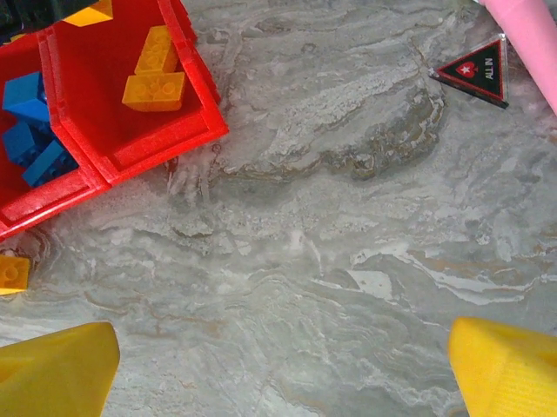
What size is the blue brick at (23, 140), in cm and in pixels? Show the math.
Physical size ≈ 3.9 cm
Opposite edges: (8, 158), (35, 129)
Size in the image = √((35 − 8)² + (158 − 129)²) = 40 px
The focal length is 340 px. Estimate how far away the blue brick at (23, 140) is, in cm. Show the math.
Distance from the camera = focal length × physical size / size in the image = 340 × 3.9 / 40 = 33.1 cm
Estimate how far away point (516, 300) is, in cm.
23.7
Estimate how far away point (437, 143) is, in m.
0.281
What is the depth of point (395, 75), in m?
0.307
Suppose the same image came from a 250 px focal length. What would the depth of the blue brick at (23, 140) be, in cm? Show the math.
Distance from the camera = focal length × physical size / size in the image = 250 × 3.9 / 40 = 24.4 cm
